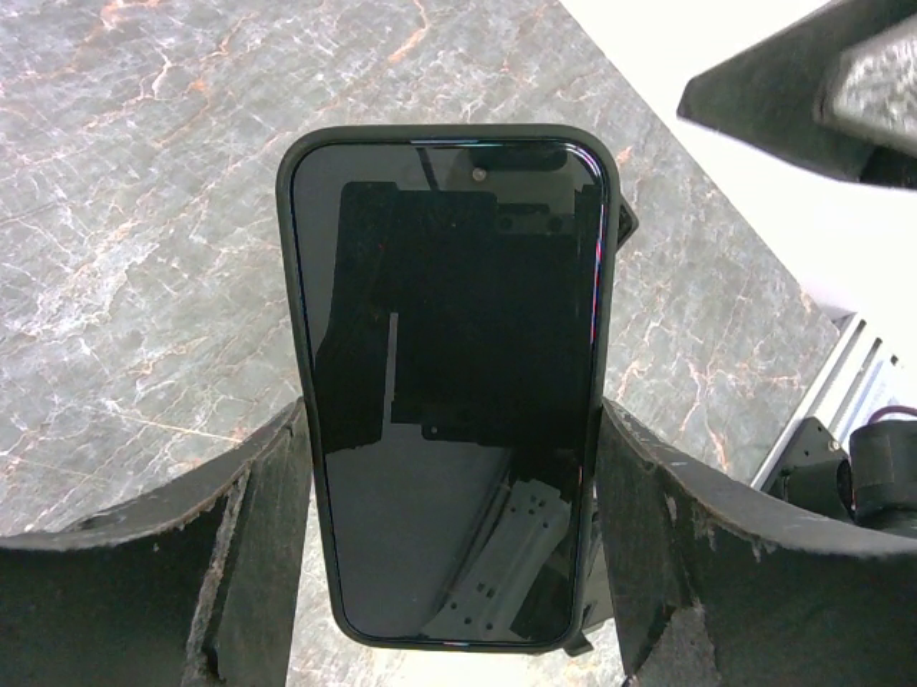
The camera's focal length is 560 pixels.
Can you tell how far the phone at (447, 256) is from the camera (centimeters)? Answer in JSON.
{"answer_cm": 12.7}

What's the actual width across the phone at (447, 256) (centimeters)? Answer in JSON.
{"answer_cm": 7.4}

